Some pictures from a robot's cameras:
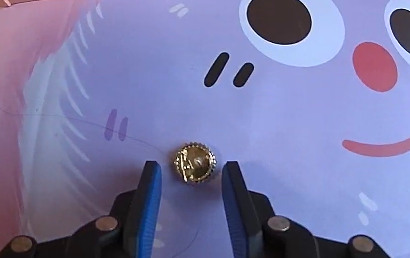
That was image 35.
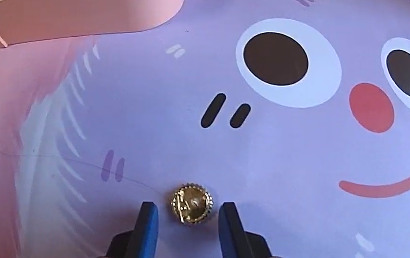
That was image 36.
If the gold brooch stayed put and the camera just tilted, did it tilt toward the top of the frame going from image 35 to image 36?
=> Yes
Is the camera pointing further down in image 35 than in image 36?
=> Yes
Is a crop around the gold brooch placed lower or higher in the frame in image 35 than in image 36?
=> Higher
